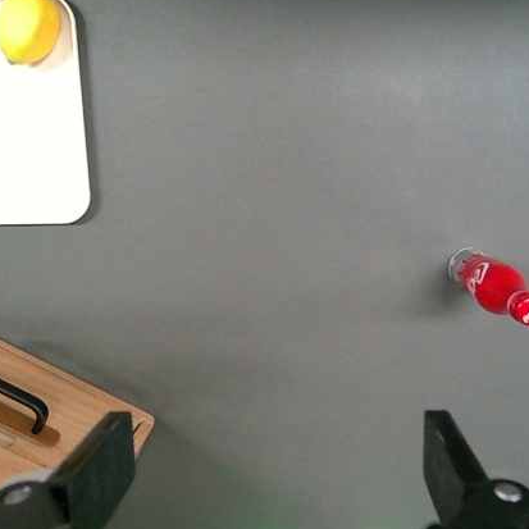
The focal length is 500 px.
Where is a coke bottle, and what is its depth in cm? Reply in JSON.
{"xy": [493, 282], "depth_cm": 49.4}
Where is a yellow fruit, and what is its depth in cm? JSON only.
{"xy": [30, 16], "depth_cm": 53.2}
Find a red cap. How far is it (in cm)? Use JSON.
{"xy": [527, 308], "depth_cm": 44.4}
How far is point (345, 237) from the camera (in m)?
0.612
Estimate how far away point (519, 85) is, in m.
0.586
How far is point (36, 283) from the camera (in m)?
0.620
